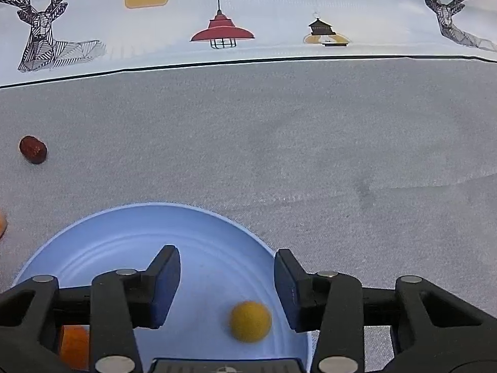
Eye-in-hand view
In the real world, how wide is the small yellow-green fruit at (250, 322)? Use centimetres.
2.6 centimetres.

Let me know the depth of the orange tangerine at (75, 345). Use centimetres.
18.1 centimetres.

Which one is closer up, the small yellow-green fruit at (250, 322) or the light blue plate at (110, 248)?
The small yellow-green fruit.

